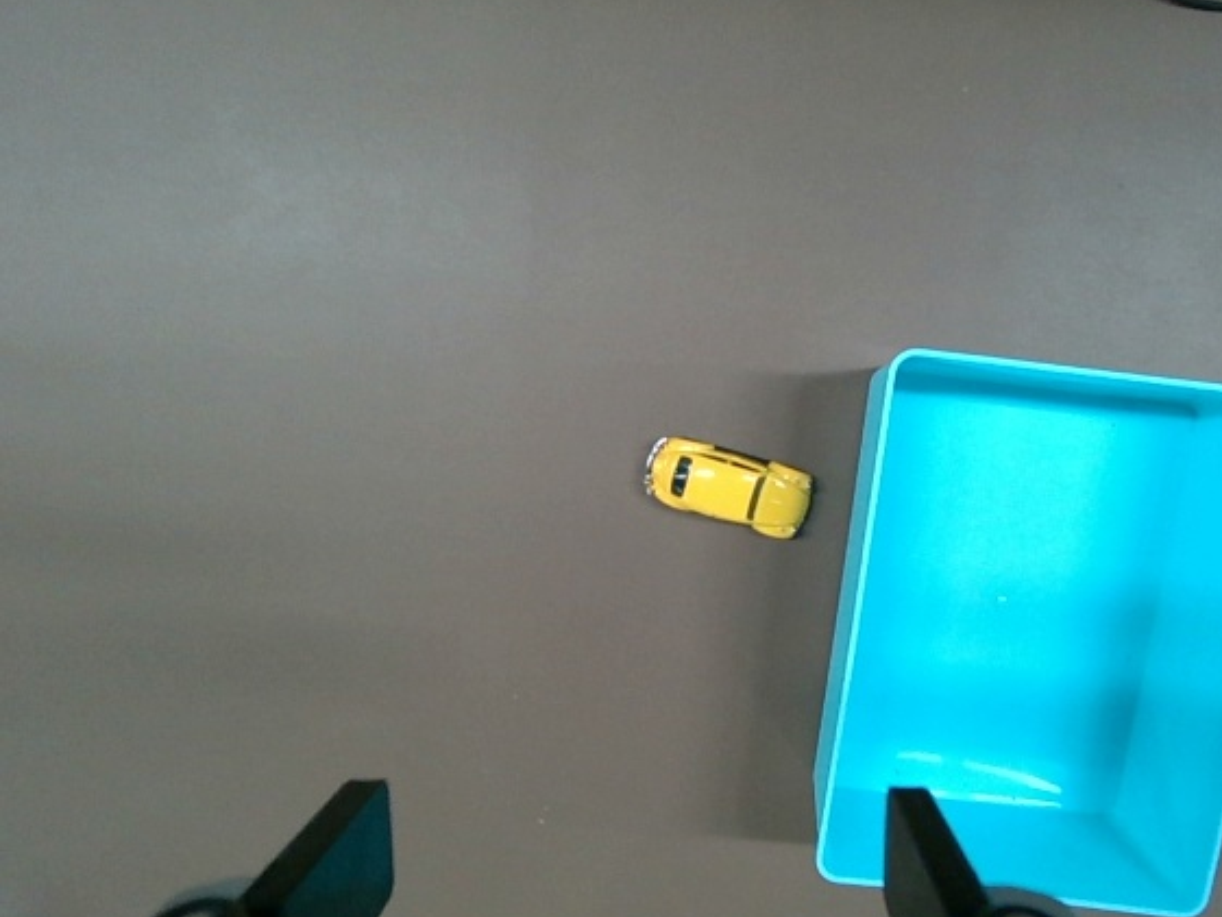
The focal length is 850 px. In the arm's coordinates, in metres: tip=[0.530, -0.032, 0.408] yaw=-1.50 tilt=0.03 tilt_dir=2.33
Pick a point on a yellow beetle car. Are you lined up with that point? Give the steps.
Yellow beetle car: pixel (713, 482)
Going straight down, the gripper lands at: (693, 509)
Error right in the picture ≈ 0.013 m
Error up in the picture ≈ 0.019 m
Picture right, in the arm's axes = (cos(yaw), sin(yaw)) = (cos(-1.50), sin(-1.50)) = (0.071, -0.997)
Picture up, in the arm's axes = (-sin(yaw), cos(yaw)) = (0.997, 0.071)
Move = error right * picture right + error up * picture up = 0.013 * (0.071, -0.997) + 0.019 * (0.997, 0.071) = (0.020, -0.012) m
Goal = tip + move = (0.530, -0.032) + (0.020, -0.012) = (0.550, -0.044) m
Distance to move = sqrt(0.020^2 + (-0.012)^2) = 0.023 m
Lined up (within 0.02 m)? 0.023 >= 0.02, so no
